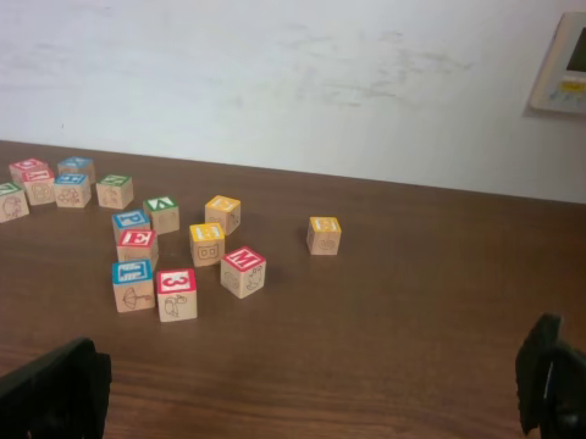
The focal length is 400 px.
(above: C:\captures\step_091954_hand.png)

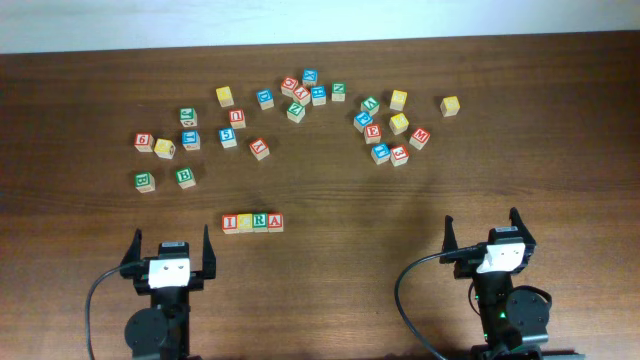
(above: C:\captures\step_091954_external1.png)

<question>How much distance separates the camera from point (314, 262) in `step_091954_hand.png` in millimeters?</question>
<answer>about 419 mm</answer>
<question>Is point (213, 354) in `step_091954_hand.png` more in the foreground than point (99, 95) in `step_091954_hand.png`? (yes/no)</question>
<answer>yes</answer>
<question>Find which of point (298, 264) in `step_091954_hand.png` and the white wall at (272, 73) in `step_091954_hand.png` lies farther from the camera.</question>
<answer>the white wall at (272, 73) in `step_091954_hand.png`</answer>
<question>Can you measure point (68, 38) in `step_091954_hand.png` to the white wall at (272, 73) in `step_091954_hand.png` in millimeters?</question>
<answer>about 283 mm</answer>
